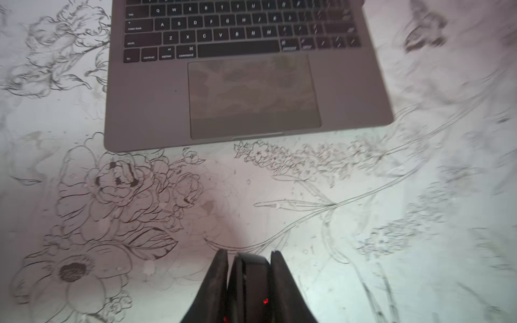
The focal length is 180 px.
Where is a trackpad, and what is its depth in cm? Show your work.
Location: (250, 97)
Opposite edges: (189, 101), (314, 92)
Apparent size = sqrt((314 - 189)^2 + (101 - 92)^2) = 125 px
Real size: about 13.6 cm
Depth = focal length * real size / apparent size = 180 * 13.6 / 125 = 19.6 cm
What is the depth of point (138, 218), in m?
0.173
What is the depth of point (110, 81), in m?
0.192
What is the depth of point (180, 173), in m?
0.184
